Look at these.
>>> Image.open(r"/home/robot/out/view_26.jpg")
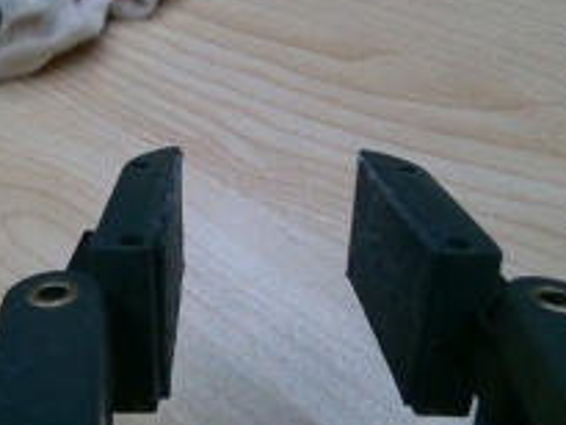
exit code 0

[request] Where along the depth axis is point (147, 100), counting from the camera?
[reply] About 19.7 cm.
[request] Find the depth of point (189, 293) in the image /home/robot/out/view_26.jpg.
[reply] About 14.9 cm.
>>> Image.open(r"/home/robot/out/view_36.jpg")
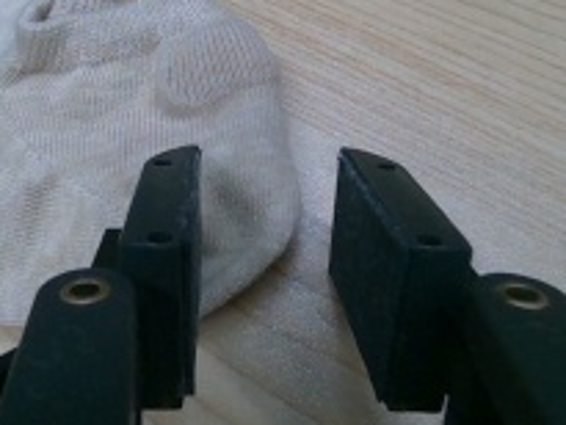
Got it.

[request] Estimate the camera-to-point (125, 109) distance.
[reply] About 11.1 cm.
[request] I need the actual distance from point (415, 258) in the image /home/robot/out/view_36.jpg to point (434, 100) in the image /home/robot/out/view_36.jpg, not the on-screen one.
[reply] About 6.7 cm.
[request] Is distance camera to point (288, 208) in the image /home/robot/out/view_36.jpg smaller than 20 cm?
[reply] Yes.
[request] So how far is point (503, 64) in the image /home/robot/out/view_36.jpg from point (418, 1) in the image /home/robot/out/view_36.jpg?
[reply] About 2.5 cm.
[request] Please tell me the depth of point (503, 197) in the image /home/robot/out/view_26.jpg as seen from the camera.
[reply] About 17.1 cm.
